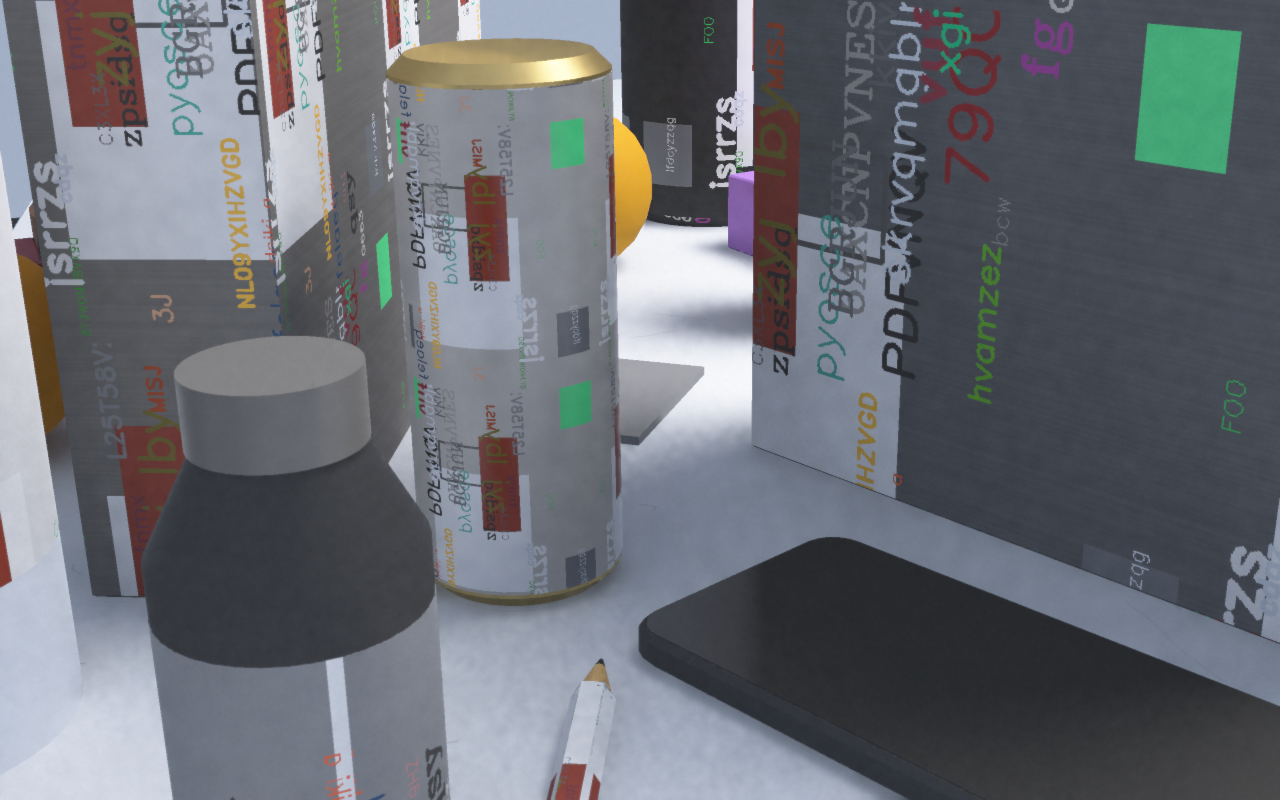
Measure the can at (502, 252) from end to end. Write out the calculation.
Physical size ≈ 13.8 cm
Endpoints: (498, 38), (511, 605)
Apparent size = √((511 - 498)² + (605 - 38)²) = 567 px
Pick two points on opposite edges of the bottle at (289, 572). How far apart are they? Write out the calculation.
Physical size ≈ 4.6 cm
Endpoints: (143, 582), (433, 563)
Apparent size = √((433 - 143)² + (582 - 563)²) = 291 px
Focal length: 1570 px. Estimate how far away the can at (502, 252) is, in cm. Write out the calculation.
Distance = focal length × physical size / apparent size = 1570 × 13.8 / 567 = 38.2 cm
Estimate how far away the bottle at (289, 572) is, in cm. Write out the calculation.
Distance = focal length × physical size / apparent size = 1570 × 4.6 / 291 = 24.8 cm
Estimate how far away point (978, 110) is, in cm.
39.5
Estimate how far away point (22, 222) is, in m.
0.792
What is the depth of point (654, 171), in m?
0.755
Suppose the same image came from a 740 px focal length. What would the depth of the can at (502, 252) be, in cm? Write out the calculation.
Distance = focal length × physical size / apparent size = 740 × 13.8 / 567 = 18.0 cm
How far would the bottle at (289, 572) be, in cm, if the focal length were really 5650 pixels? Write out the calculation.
Distance = focal length × physical size / apparent size = 5650 × 4.6 / 291 = 89.3 cm
